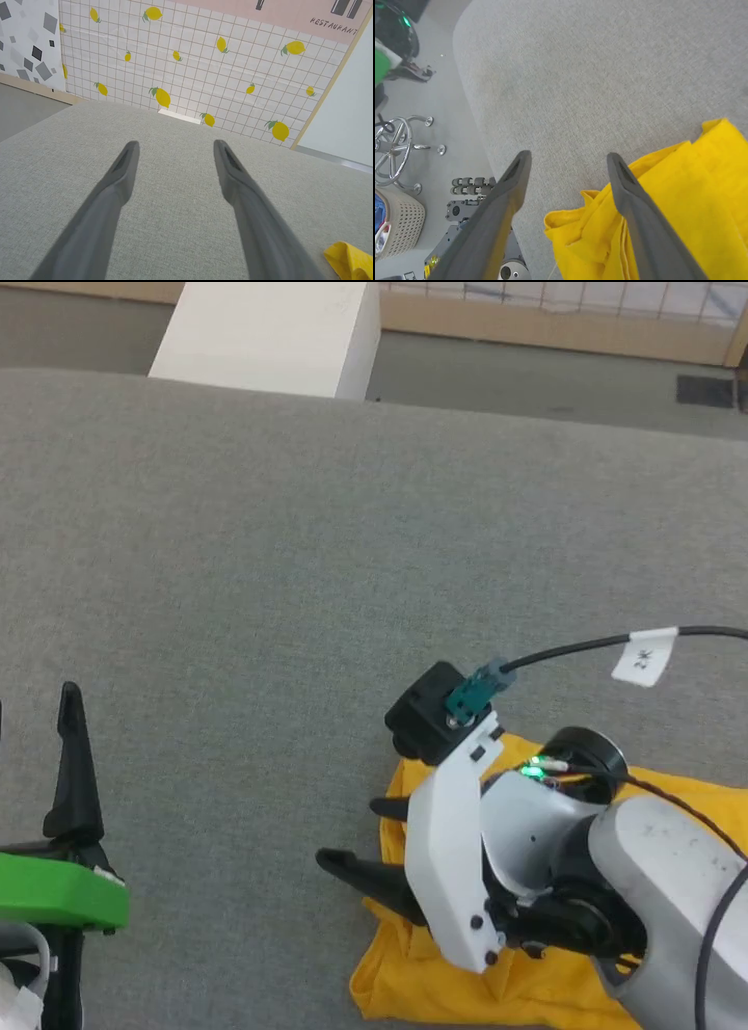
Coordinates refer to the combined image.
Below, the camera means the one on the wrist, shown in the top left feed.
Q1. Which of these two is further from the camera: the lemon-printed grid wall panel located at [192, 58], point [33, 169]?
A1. The lemon-printed grid wall panel located at [192, 58]

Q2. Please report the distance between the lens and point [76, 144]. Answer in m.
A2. About 0.290 metres

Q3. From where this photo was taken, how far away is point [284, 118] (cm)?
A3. About 91.3 centimetres

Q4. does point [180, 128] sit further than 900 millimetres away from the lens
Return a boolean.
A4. False

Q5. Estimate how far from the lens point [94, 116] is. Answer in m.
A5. About 0.380 metres

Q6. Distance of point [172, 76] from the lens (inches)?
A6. About 35.2 inches

